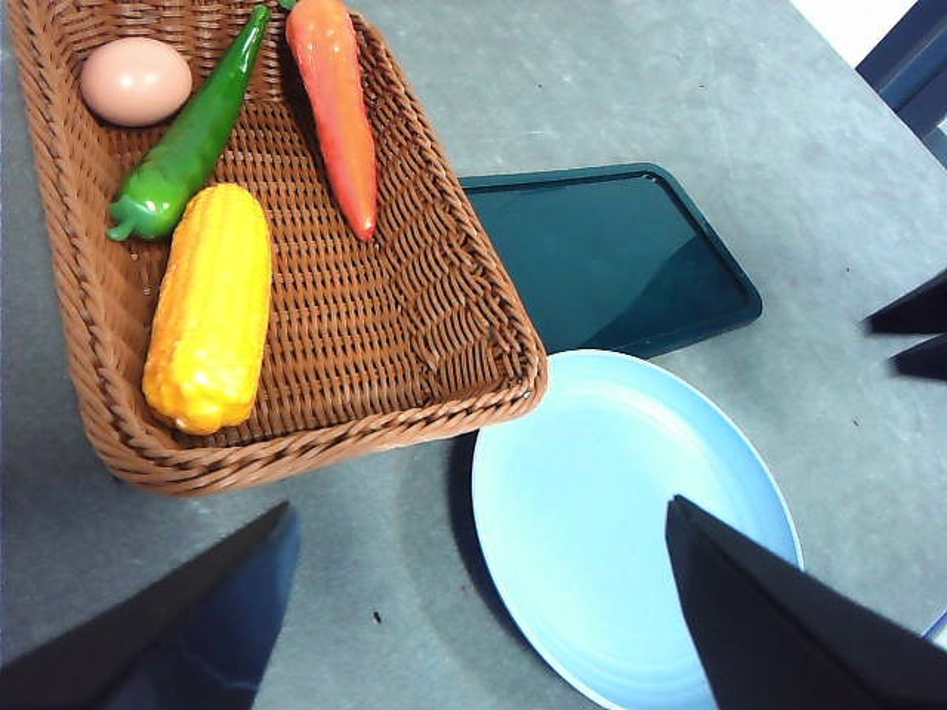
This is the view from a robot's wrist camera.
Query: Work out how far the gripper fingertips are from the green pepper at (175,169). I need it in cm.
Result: 28.9 cm.
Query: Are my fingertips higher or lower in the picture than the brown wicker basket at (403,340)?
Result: Lower.
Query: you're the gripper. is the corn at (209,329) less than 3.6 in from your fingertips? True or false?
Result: False.
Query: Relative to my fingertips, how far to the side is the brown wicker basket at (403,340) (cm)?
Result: 4.7 cm left.
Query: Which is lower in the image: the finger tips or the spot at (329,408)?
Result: The finger tips.
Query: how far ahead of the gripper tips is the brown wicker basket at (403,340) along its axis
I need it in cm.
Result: 25.2 cm.
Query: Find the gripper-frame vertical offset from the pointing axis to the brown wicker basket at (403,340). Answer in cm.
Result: 5.3 cm down.
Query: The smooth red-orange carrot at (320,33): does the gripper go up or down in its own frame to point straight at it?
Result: Up.
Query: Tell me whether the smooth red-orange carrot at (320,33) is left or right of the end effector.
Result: Left.
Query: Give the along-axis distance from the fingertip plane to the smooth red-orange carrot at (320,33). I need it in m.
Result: 0.324 m.
